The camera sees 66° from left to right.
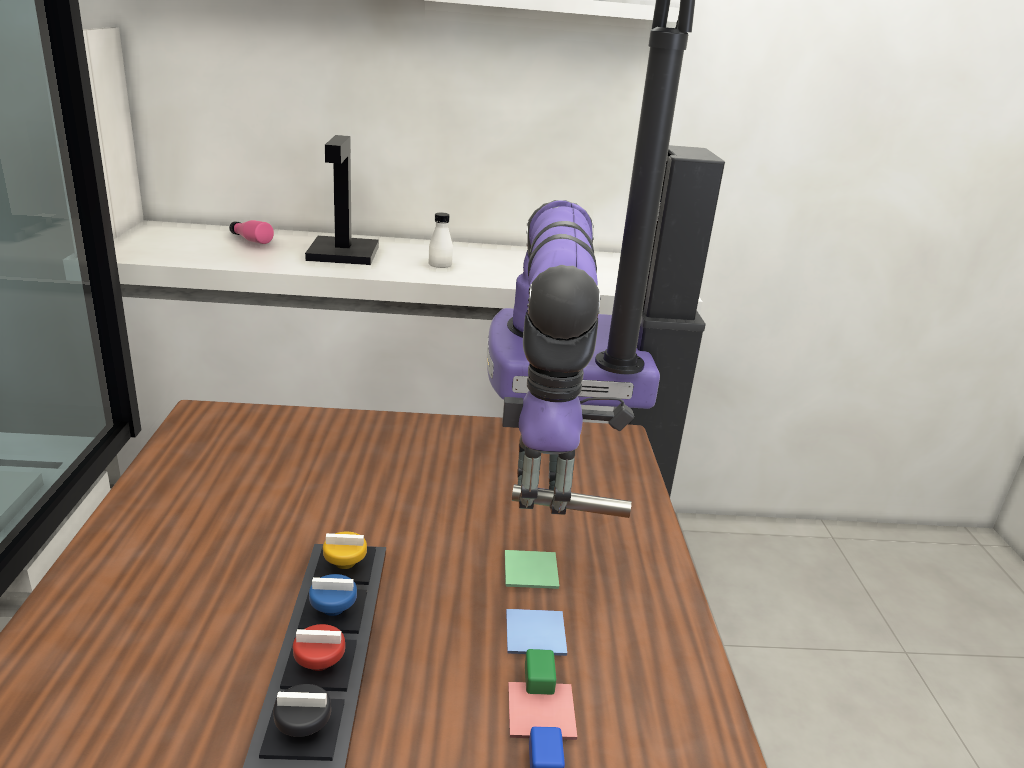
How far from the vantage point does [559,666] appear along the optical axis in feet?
2.813

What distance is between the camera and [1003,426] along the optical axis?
2507 millimetres

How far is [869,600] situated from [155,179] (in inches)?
91.41

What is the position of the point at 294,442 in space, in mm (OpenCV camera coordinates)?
(-340, 91, 1231)

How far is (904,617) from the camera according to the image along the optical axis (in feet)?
7.344

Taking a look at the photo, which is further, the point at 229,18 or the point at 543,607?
the point at 229,18

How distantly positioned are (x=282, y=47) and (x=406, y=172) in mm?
424

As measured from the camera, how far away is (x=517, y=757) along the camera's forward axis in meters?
0.750

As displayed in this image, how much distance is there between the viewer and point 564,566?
3.316ft

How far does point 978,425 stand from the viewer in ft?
8.212

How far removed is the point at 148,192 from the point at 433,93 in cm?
81.4

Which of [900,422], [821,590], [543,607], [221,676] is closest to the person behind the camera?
[221,676]

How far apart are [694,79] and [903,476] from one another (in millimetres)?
1467

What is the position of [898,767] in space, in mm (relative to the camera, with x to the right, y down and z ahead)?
(873, 867, 1779)

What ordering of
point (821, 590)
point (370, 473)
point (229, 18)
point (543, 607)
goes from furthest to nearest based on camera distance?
point (821, 590)
point (229, 18)
point (370, 473)
point (543, 607)

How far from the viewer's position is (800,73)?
202.6 cm

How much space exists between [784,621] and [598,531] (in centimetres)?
135.1

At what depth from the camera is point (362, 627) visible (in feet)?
2.860

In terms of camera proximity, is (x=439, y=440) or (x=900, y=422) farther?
(x=900, y=422)

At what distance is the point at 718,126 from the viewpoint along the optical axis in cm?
207.9

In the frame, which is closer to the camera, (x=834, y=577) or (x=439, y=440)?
(x=439, y=440)

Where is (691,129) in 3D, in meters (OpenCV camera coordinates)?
(0.474, -0.672, 2.080)

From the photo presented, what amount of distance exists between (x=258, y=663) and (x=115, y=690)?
0.136m
